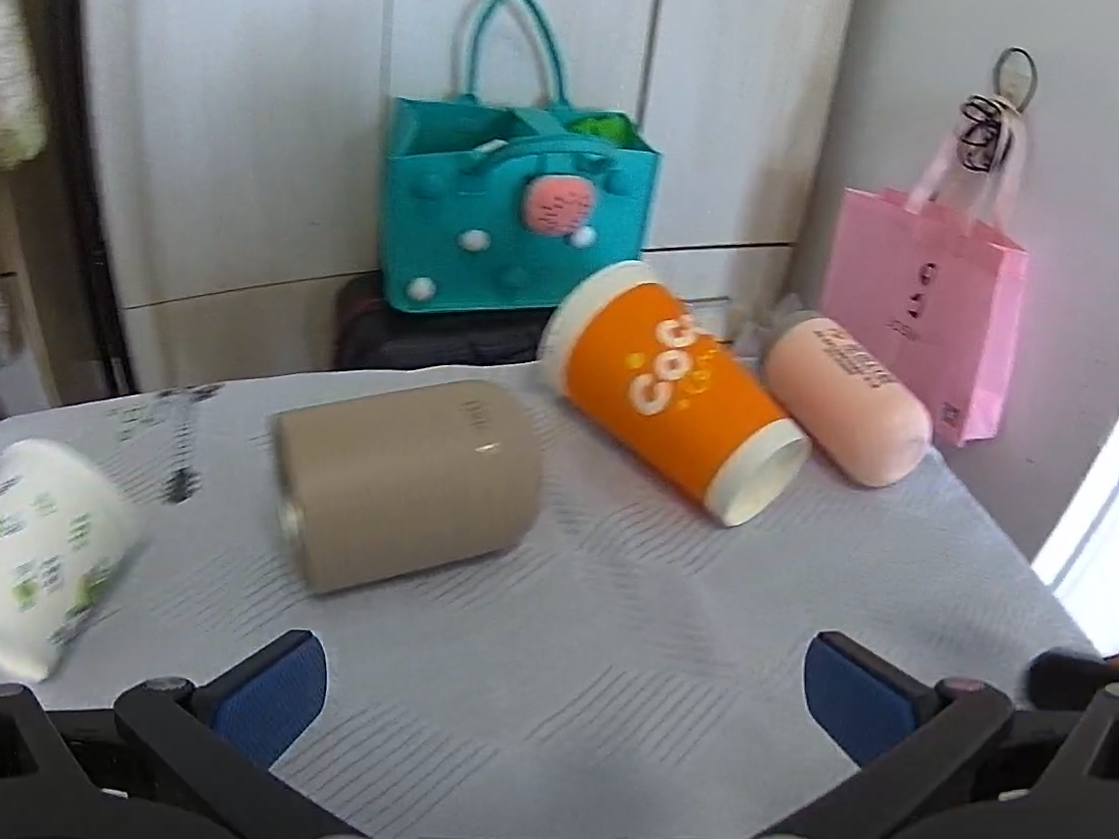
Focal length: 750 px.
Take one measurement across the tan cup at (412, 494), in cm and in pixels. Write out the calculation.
Real span ≈ 7.2 cm
Edge pixels: (392, 392), (427, 568)
Span in pixels = sqrt((427 - 392)^2 + (568 - 392)^2) = 179 px
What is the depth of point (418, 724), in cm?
26.1
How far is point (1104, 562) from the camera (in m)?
0.850
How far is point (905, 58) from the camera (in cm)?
88.5
